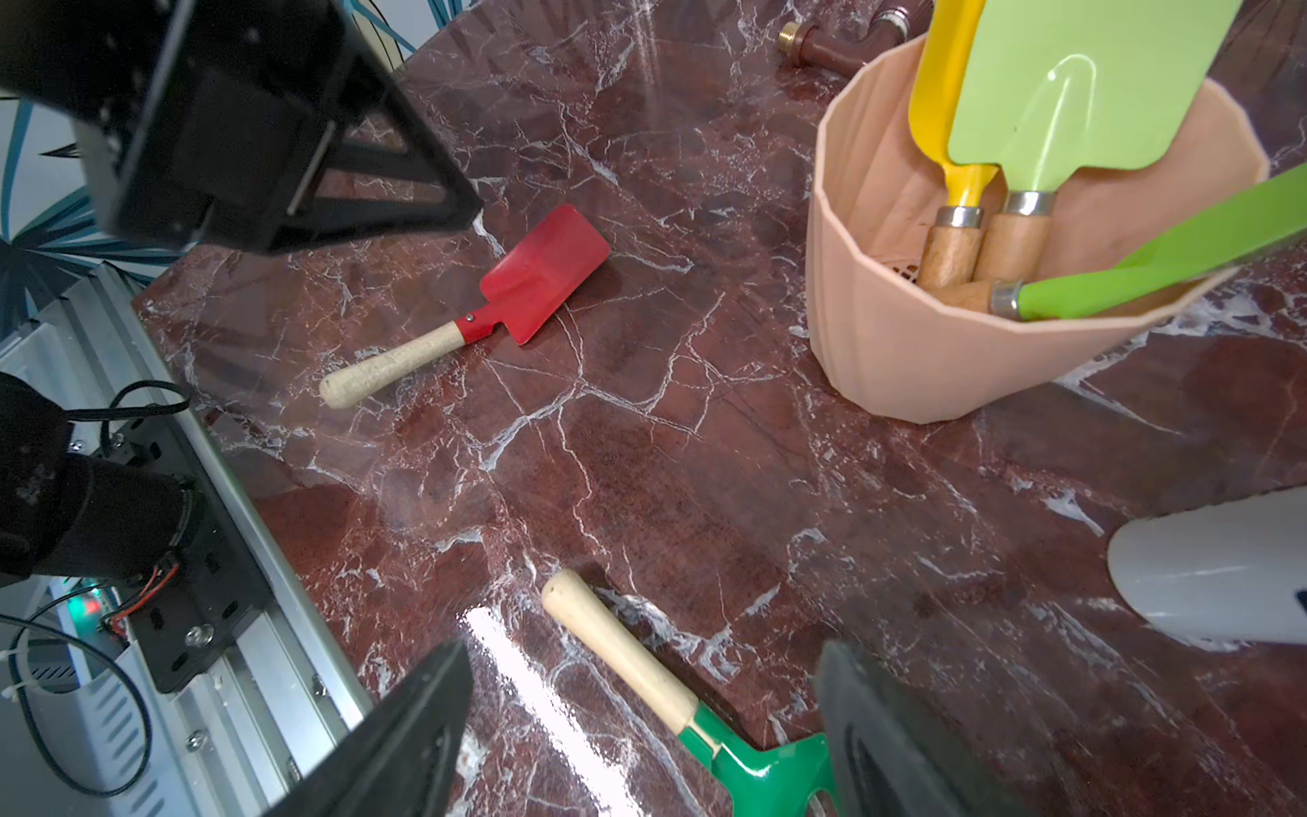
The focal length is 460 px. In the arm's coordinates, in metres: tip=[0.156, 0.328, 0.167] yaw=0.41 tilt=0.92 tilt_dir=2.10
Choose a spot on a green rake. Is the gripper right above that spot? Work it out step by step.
Green rake: pixel (764, 774)
Spot straight below the gripper: (694, 649)
Gap right in the picture ≈ 0.029 m
Gap up in the picture ≈ -0.046 m
Picture right, in the arm's axes = (cos(yaw), sin(yaw)) = (cos(0.41), sin(0.41)) = (0.917, 0.399)
Picture up, in the arm's axes = (-sin(yaw), cos(yaw)) = (-0.399, 0.917)
Move = gap right · picture right + gap up · picture up = 0.029 · (0.917, 0.399) + (-0.046) · (-0.399, 0.917) = (0.045, -0.031) m
New position = tip + move = (0.156, 0.328) + (0.045, -0.031) = (0.201, 0.297) m
Distance to move = √(0.045² + (-0.031)²) = 0.055 m
Lined up (within 0.02 m)? 0.055 ≥ 0.02, so no
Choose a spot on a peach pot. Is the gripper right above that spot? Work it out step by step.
Peach pot: pixel (920, 331)
Spot straight below the gripper: (694, 649)
Gap right in the picture ≈ 0.092 m
Gap up in the picture ≈ 0.095 m
Picture right, in the arm's axes = (cos(yaw), sin(yaw)) = (cos(0.41), sin(0.41)) = (0.917, 0.399)
Picture up, in the arm's axes = (-sin(yaw), cos(yaw)) = (-0.399, 0.917)
Move = gap right · picture right + gap up · picture up = 0.092 · (0.917, 0.399) + 0.095 · (-0.399, 0.917) = (0.046, 0.124) m
New position = tip + move = (0.156, 0.328) + (0.046, 0.124) = (0.202, 0.452) m
Distance to move = √(0.046² + 0.124²) = 0.132 m
Lined up (within 0.02 m)? 0.132 ≥ 0.02, so no
